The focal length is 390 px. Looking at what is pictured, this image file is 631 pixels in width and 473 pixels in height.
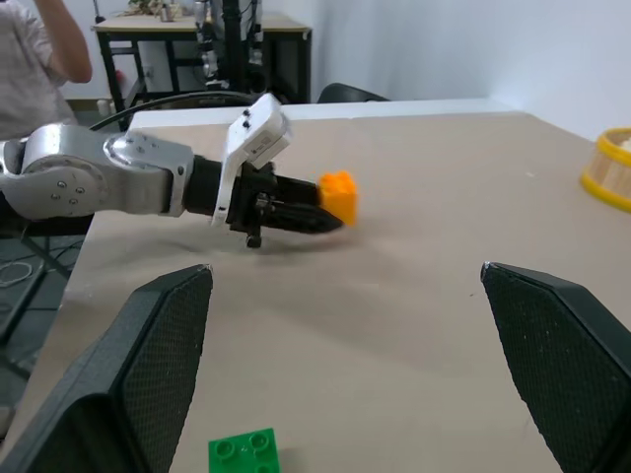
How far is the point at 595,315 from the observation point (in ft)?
0.22

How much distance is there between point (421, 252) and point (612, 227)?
0.23 meters

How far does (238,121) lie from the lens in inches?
12.36

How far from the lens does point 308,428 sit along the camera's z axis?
0.728ft

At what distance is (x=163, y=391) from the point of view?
0.07m

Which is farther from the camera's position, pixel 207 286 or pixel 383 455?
pixel 383 455

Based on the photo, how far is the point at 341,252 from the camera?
0.36 meters

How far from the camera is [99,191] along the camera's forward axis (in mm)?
281

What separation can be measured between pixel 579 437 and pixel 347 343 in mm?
214

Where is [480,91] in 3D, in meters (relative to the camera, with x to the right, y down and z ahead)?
(0.402, -0.343, 0.923)

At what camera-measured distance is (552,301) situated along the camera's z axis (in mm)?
73

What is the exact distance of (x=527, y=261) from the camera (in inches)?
14.26

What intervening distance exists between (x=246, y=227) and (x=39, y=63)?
3.222 ft

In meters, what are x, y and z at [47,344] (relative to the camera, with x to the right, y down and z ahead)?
(-0.182, 0.075, 0.268)

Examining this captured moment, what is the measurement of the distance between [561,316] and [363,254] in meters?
0.29

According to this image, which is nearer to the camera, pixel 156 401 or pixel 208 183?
pixel 156 401

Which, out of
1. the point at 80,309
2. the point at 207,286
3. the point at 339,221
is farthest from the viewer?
the point at 339,221

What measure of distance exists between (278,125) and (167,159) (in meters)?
0.09

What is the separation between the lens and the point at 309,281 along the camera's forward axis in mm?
329

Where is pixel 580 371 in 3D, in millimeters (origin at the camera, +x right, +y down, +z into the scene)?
(46, 23, 66)

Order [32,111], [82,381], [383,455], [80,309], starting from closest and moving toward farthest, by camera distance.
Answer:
1. [82,381]
2. [383,455]
3. [80,309]
4. [32,111]

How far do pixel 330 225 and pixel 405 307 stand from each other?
0.11 metres

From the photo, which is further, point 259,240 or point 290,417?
point 259,240
